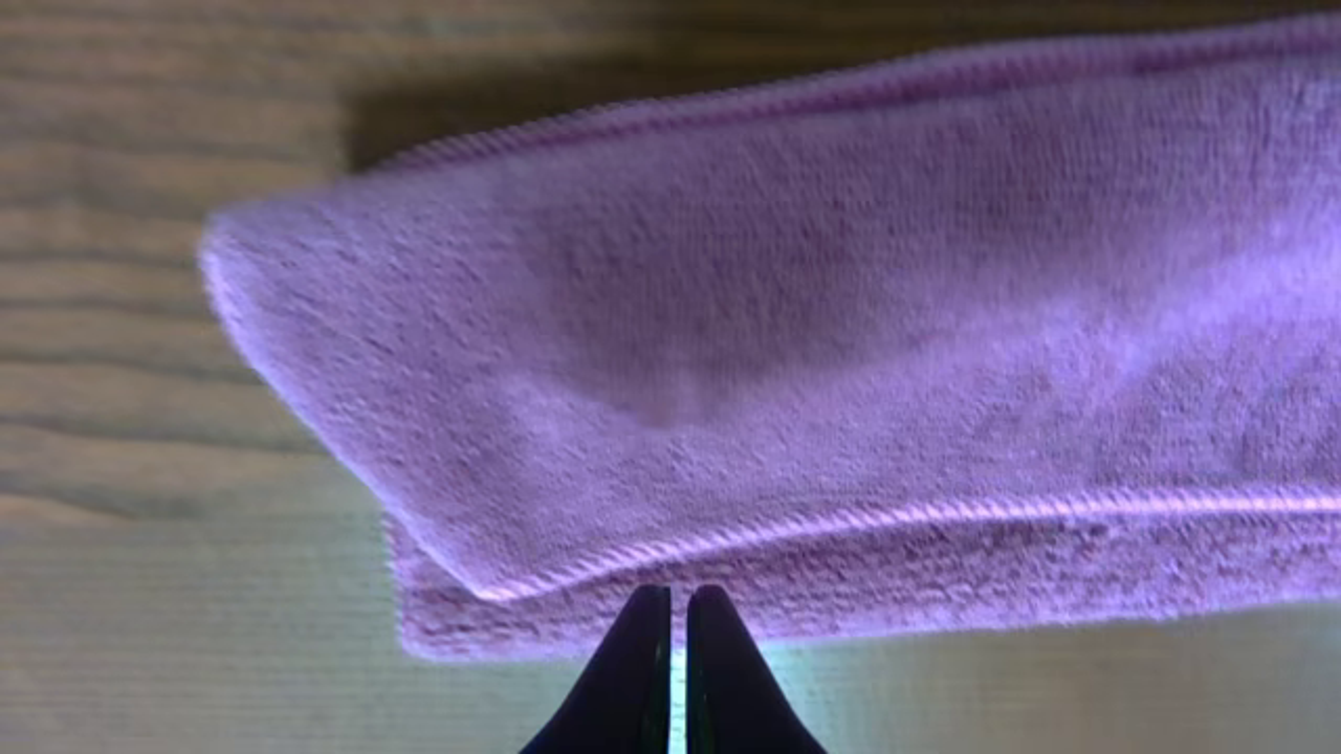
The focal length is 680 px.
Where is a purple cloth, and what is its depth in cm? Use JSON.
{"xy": [853, 342], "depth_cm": 10.8}
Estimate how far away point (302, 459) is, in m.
0.15
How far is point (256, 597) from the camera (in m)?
0.16
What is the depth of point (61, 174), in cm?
12.7
